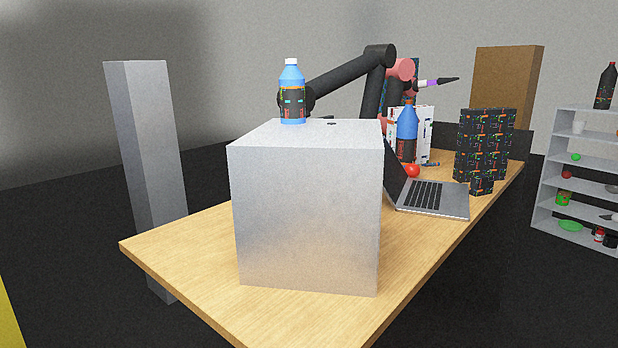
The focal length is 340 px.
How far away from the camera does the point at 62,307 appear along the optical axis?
197.2 cm

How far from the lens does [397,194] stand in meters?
1.168

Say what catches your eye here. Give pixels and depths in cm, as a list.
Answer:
- bottle (292, 94): 83.5 cm
- box (483, 142): 130.0 cm
- laptop (423, 192): 122.3 cm

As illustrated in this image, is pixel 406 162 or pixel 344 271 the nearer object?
pixel 344 271

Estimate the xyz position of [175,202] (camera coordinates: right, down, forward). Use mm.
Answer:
(-744, 160, 1873)

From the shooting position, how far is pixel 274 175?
2.149 feet

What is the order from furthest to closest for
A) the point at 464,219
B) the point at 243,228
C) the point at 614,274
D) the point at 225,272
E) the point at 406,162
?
1. the point at 614,274
2. the point at 406,162
3. the point at 464,219
4. the point at 225,272
5. the point at 243,228

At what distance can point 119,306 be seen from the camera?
196.8 centimetres

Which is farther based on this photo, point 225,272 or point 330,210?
point 225,272

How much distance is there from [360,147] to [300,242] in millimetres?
231

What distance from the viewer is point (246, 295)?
0.720 m

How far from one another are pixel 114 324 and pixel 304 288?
163.0 cm

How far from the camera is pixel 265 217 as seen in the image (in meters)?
0.688

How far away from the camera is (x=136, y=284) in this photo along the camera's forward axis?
2162 millimetres

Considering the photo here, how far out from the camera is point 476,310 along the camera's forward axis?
1.883m

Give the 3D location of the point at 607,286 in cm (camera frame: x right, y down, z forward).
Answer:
(183.1, 68.6, 205.8)

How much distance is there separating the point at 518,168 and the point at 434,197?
602mm

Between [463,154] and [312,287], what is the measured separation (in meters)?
0.892
